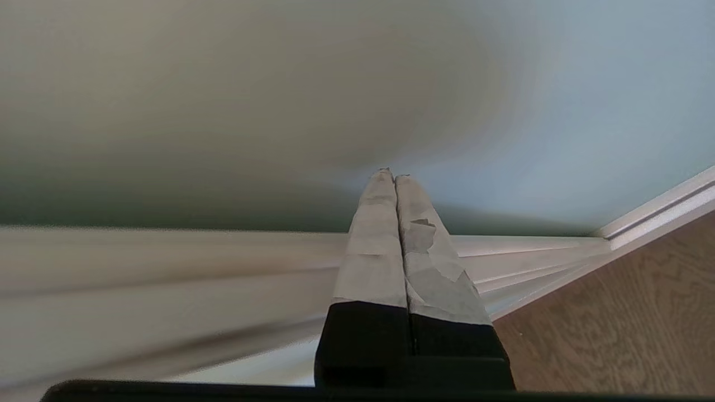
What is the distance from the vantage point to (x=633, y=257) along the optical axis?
2.263ft

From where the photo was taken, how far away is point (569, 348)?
737 mm

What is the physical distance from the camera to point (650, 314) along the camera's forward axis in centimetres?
66.4

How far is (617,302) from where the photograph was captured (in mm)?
696

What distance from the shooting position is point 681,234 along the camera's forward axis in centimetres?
65.1

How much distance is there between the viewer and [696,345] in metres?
0.622

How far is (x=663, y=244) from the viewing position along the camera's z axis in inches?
26.15

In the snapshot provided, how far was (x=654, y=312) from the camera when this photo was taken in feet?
2.168

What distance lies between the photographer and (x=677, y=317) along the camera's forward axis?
2.101 ft
